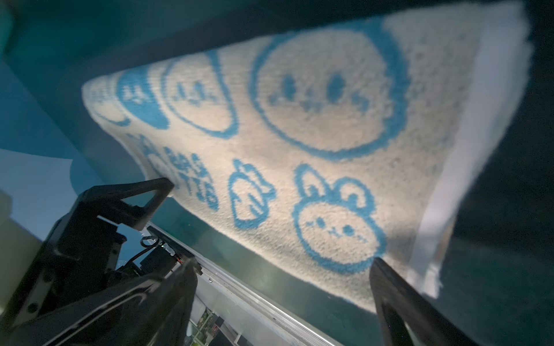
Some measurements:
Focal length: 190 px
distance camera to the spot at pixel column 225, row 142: 5 inches.
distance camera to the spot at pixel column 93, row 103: 6 inches.
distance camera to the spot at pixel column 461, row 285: 4 inches.
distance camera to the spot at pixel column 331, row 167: 4 inches.
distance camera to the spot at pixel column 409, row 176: 3 inches.
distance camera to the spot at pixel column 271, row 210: 5 inches.
